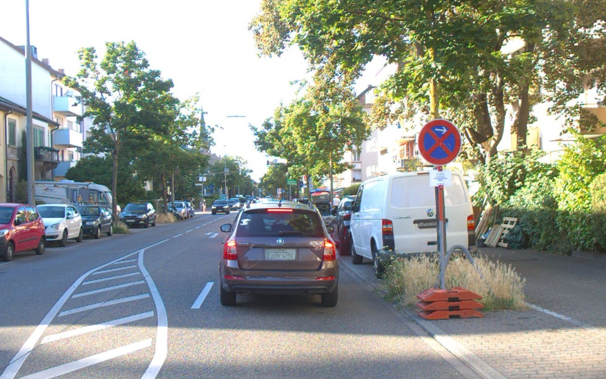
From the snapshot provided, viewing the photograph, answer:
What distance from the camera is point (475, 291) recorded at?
974cm

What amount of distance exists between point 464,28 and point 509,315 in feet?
12.8

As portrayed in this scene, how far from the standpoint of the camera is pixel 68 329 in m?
8.18

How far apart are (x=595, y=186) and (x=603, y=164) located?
0.98m

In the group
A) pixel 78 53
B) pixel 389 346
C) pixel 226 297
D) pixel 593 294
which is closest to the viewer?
pixel 389 346

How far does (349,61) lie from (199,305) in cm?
515

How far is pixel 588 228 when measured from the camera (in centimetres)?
1462

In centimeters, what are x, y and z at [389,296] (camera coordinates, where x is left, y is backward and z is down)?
(-137, -1092, 161)

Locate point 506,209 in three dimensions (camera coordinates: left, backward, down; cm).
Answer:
(-566, -1932, 53)

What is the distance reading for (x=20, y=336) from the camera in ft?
25.7

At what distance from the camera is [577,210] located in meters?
15.1

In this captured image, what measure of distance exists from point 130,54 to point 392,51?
24479 mm

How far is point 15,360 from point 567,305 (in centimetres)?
709

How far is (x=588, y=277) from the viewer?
40.1 ft

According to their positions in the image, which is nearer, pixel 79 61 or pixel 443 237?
pixel 443 237

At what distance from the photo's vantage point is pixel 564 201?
51.8 feet

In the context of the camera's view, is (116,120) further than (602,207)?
Yes

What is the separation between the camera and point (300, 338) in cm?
783

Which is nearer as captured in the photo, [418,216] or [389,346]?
[389,346]

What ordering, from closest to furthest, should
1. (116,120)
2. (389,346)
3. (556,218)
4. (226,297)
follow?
(389,346) → (226,297) → (556,218) → (116,120)

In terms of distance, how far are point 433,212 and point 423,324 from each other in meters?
4.55

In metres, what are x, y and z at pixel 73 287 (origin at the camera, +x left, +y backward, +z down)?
(4.20, -12.46, 1.71)

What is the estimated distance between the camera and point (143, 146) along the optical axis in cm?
3651
